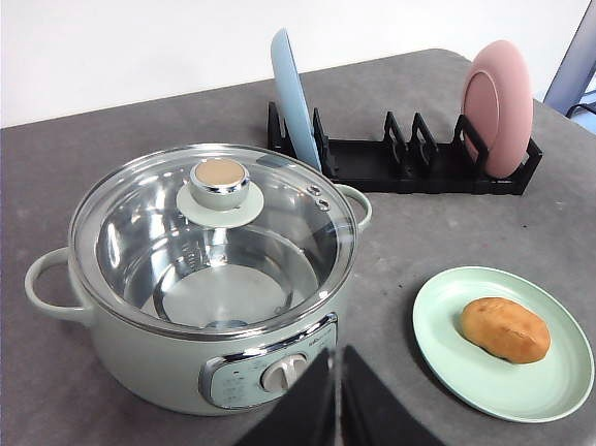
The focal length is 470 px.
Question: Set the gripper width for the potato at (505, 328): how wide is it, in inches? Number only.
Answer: 2.5

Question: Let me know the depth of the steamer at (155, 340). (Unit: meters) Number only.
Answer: 0.341

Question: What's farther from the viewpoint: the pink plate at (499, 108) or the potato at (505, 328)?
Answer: pink plate

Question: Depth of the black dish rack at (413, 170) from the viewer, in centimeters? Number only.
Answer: 72.9

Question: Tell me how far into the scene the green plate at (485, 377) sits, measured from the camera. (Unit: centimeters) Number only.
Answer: 50.7

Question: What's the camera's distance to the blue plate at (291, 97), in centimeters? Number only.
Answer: 56.5

